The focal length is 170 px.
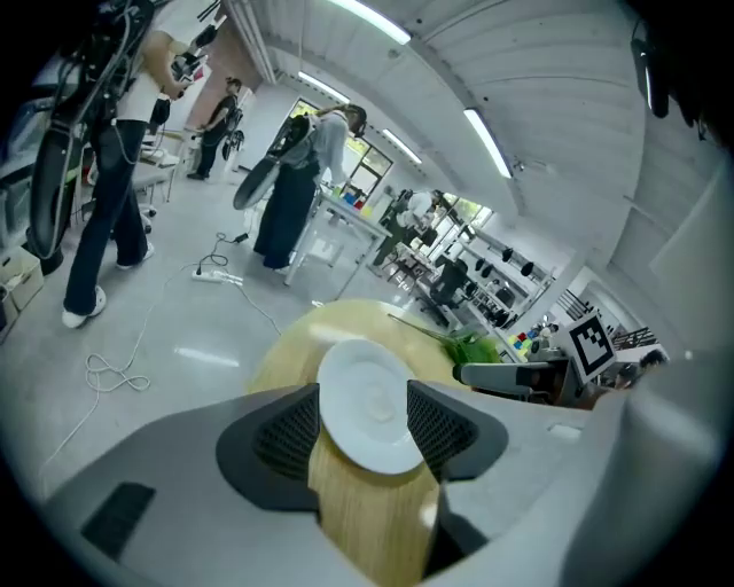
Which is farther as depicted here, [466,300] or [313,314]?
[466,300]

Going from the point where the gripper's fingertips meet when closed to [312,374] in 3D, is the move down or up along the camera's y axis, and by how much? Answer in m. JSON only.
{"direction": "down", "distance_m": 0.028}

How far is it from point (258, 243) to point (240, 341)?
960mm

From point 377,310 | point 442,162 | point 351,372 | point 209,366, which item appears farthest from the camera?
point 442,162

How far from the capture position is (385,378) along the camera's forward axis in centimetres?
20.8

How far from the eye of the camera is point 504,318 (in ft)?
7.159

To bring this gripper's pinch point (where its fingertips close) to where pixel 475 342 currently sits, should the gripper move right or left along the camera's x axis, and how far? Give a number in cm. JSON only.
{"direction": "right", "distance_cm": 25.8}

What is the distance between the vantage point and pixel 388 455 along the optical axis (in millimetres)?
127

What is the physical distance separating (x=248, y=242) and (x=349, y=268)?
1337mm

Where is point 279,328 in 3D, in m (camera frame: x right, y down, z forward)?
(-0.542, 0.211, 1.040)

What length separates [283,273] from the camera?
1467 millimetres

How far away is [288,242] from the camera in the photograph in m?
1.297

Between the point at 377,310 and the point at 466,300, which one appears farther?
the point at 466,300

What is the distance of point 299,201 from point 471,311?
2.937 metres

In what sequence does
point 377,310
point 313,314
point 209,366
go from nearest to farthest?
point 313,314
point 377,310
point 209,366

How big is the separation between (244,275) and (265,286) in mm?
180

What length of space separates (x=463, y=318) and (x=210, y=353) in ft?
12.796

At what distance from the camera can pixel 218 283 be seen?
0.961 meters

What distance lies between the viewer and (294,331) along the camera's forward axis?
0.637ft

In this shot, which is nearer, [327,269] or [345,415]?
[345,415]

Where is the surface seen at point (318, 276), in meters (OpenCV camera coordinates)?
(-0.475, -0.200, 1.778)

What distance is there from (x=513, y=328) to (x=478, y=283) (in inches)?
40.04

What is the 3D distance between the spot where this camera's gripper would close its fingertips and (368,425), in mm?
86

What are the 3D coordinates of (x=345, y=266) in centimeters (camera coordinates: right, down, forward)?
(-24.9, -41.4, 240.9)

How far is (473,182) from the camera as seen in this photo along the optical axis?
3.281 metres

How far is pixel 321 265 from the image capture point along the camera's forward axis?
6.586 ft

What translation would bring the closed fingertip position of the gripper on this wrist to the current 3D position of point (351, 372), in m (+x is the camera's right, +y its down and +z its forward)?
(-0.022, 0.034, 0.078)
